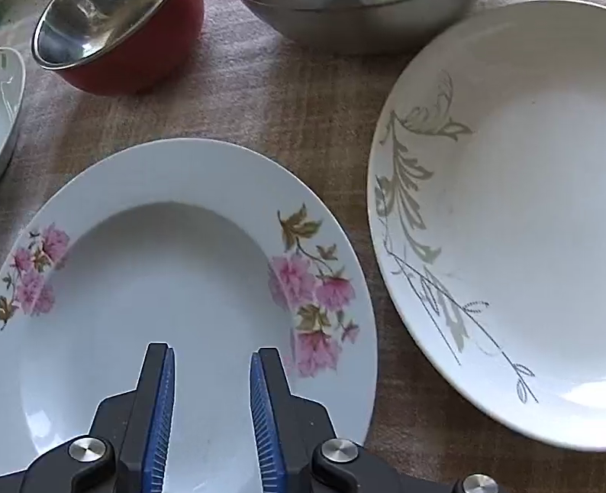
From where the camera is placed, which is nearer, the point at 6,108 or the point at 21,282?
the point at 21,282

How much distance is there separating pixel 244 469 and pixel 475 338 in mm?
100

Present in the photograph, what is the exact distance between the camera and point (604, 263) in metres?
0.163

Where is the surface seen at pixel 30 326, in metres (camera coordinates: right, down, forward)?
(-0.137, 0.042, 0.209)

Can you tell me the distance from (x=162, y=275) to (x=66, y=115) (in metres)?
0.159

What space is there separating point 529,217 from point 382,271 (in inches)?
2.84

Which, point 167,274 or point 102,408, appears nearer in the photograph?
point 102,408

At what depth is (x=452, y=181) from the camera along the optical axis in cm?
19.1

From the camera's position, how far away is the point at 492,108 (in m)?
0.196

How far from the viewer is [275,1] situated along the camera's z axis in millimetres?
172

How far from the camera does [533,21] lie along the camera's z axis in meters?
0.176

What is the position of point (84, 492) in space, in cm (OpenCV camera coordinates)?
(-3.5, 4.2, 6.5)

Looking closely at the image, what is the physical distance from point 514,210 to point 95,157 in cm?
22.9

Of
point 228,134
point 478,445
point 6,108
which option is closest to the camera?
point 478,445

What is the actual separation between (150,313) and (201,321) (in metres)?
0.026

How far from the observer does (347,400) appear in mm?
153

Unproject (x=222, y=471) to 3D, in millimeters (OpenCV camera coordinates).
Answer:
(-29, 91, 173)

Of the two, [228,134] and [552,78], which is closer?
[552,78]

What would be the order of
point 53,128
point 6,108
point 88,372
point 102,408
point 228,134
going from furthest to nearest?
point 6,108 > point 53,128 > point 228,134 > point 88,372 > point 102,408

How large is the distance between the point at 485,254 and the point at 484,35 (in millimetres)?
93

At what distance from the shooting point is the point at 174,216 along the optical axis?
0.674ft

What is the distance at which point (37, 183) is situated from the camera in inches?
10.63

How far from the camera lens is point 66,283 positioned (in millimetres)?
214
